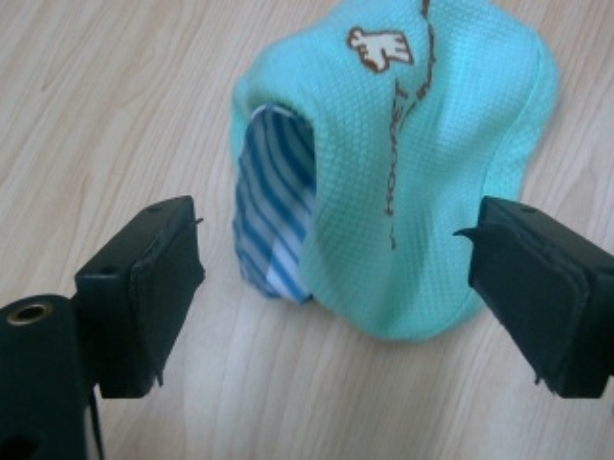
How much distance separates the camera from the teal cloth at (x=417, y=163)? Reply in plain English. Answer: Maybe 16.5 centimeters.
I'm trying to figure out if the point at (x=555, y=253) or the point at (x=588, y=428) is closer to the camera. Which? Reply in plain English. Answer: The point at (x=555, y=253) is in front.
Which one's further back, the point at (x=127, y=148) or the point at (x=442, y=39)? Reply in plain English. Answer: The more distant is the point at (x=127, y=148).
